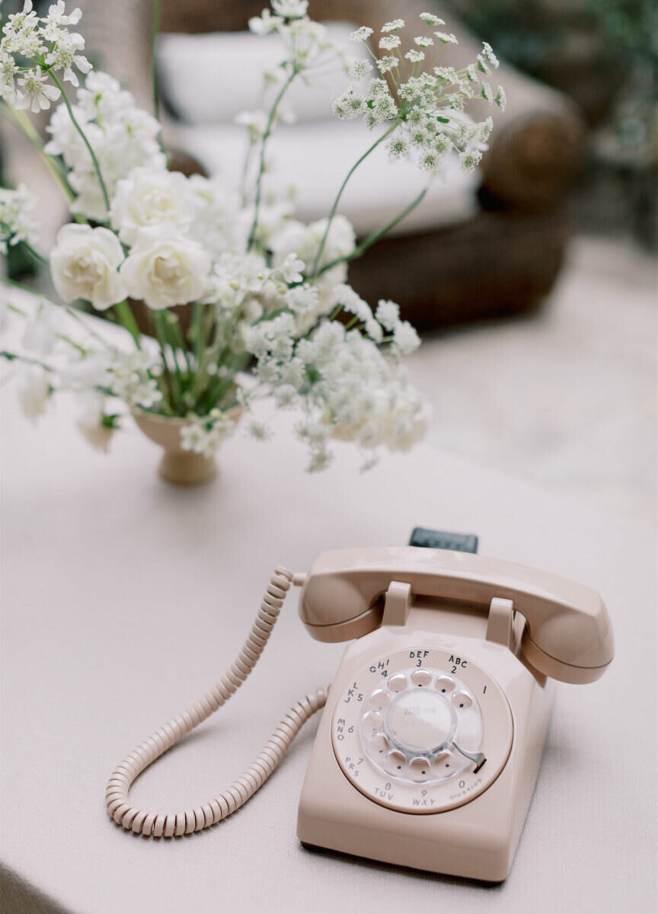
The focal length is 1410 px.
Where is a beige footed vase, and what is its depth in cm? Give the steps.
Location: (174, 452)
Edge pixels: (143, 413), (202, 481)
Span in the image = sqrt((202 - 143)^2 + (481 - 413)^2) = 90 px
True span ≈ 8.2 cm
Depth = focal length * true span / span in the image = 1410 * 8.2 / 90 = 128.5 cm
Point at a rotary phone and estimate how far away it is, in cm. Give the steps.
Location: (410, 704)
Edge pixels: (135, 832), (603, 605)
Span in the image = sqrt((603 - 135)^2 + (832 - 605)^2) = 520 px
True span ≈ 35.3 cm
Depth = focal length * true span / span in the image = 1410 * 35.3 / 520 = 95.7 cm
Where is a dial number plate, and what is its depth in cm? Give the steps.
Location: (421, 730)
Edge pixels: (332, 733), (511, 727)
Span in the image = sqrt((511 - 332)^2 + (733 - 727)^2) = 179 px
True span ≈ 11.8 cm
Depth = focal length * true span / span in the image = 1410 * 11.8 / 179 = 92.9 cm
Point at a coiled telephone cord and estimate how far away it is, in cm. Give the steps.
Location: (198, 717)
Edge pixels: (142, 833), (292, 574)
Span in the image = sqrt((292 - 142)^2 + (833 - 574)^2) = 299 px
True span ≈ 21.1 cm
Depth = focal length * true span / span in the image = 1410 * 21.1 / 299 = 99.5 cm
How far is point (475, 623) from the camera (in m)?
0.991
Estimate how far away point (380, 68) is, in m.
0.945
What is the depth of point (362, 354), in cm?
112.9
